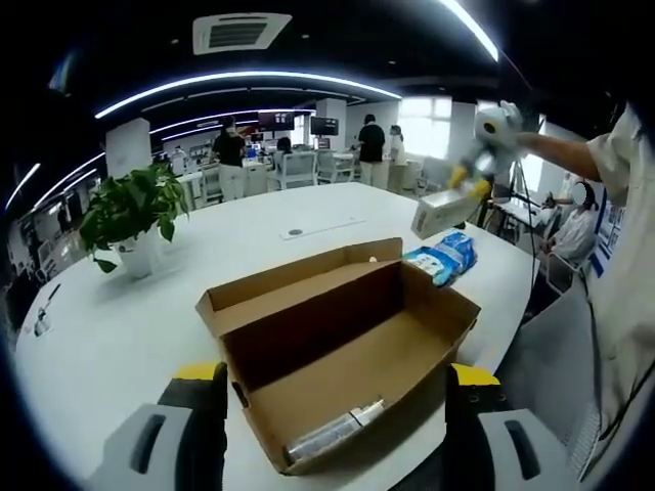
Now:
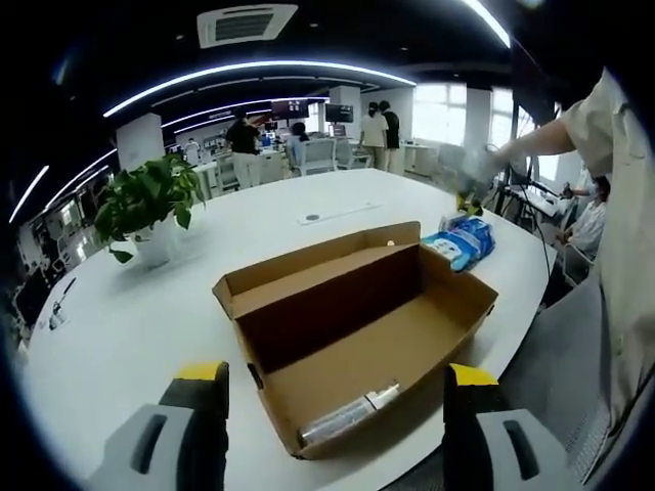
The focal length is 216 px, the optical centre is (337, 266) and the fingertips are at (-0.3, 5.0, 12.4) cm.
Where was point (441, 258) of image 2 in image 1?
[423, 273]
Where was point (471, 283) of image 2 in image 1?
[453, 298]
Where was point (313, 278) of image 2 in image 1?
[296, 296]
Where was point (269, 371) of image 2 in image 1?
[254, 389]
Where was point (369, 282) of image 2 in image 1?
[352, 299]
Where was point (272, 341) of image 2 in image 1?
[256, 358]
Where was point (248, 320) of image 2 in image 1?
[231, 338]
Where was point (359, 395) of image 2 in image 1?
[344, 411]
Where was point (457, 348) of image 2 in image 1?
[441, 363]
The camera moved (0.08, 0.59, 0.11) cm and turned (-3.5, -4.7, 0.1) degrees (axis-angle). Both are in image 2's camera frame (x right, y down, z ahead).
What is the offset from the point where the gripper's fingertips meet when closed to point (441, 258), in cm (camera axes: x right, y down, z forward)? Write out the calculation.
Same point in image 1: (423, 273)
Lens distortion: small
Without the rotation = (423, 273) rotated by (3.5, 4.7, -0.1) degrees = (444, 260)
Shift in x = 444 - 441 = 3 px, too small to triangulate
Depth ≈ 29.7 cm
Right of the camera ≈ 15.5 cm
Down from the camera ≈ -1.3 cm
Offset = (right, down, depth) - fingertips = (15.5, -1.3, 29.7) - (-0.3, 5.0, 12.4) = (15.8, -6.3, 17.3) cm
Would closing now pinch that exact spot? no
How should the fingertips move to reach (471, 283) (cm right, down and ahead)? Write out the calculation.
Same point in image 1: (453, 298)
Lens distortion: too large to triangulate
Depth ≈ 26.1 cm
Right of the camera ≈ 18.7 cm
Down from the camera ≈ 2.4 cm
Offset = (right, down, depth) - fingertips = (18.7, 2.4, 26.1) - (-0.3, 5.0, 12.4) = (19.0, -2.6, 13.7) cm
Would closing now pinch that exact spot? no
